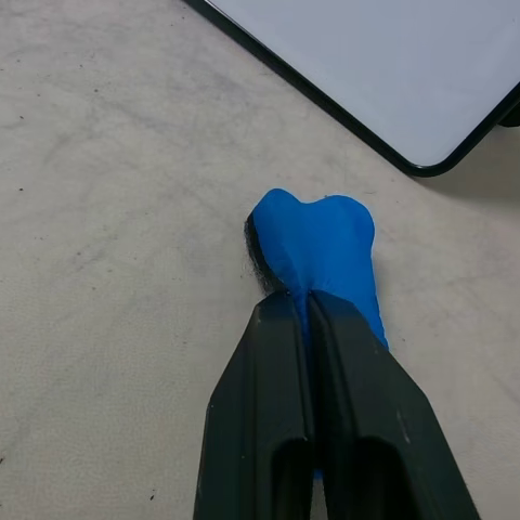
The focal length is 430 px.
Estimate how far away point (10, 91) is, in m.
0.14
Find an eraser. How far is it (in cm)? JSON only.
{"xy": [317, 244], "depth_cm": 11.6}
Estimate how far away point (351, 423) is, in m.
0.06
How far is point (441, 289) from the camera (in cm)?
15.5
